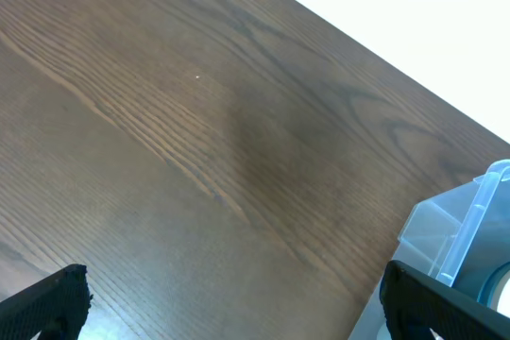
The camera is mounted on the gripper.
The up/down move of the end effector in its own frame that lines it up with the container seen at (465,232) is 108 mm down.
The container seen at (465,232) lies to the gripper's right.
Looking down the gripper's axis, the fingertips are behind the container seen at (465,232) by 163 mm.
